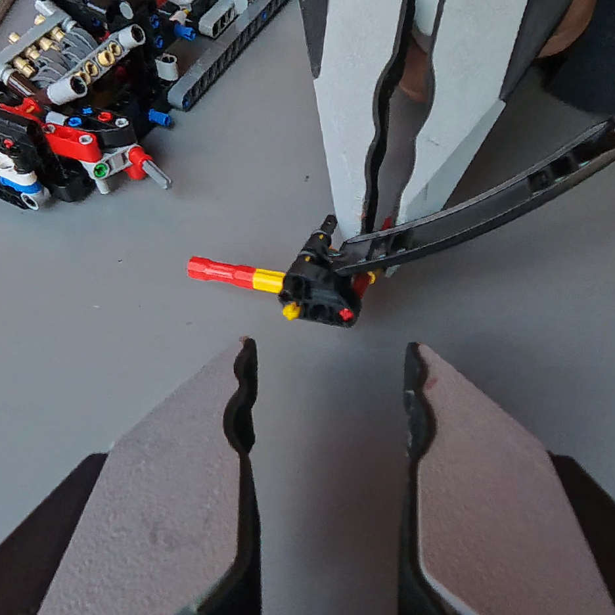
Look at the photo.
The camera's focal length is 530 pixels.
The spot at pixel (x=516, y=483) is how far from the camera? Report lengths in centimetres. The spot at pixel (x=516, y=483) sits about 8.2 centimetres away.
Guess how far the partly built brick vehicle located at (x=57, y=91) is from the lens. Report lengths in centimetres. The partly built brick vehicle located at (x=57, y=91) sits about 22.6 centimetres away.
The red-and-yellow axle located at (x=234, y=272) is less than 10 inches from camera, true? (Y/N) Y
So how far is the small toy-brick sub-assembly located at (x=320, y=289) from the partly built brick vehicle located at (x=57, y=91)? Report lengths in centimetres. 13.8 centimetres
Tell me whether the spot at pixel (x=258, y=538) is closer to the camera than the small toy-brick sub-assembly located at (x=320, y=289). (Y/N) Y
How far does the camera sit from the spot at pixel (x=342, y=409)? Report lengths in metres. The depth is 0.182 metres.
